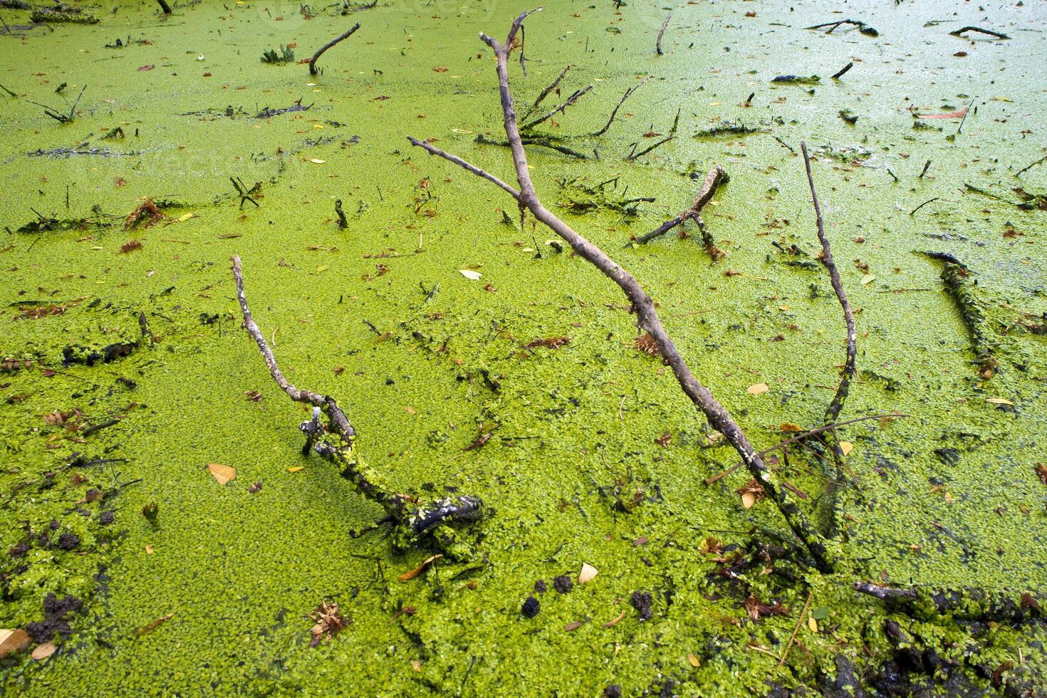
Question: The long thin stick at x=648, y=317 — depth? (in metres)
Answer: About 0.936 m

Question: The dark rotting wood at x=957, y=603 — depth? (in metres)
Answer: About 0.905 m

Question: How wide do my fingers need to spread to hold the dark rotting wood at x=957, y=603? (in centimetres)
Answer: About 4.1 cm

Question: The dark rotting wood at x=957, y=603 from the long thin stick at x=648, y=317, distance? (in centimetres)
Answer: About 57.5 cm

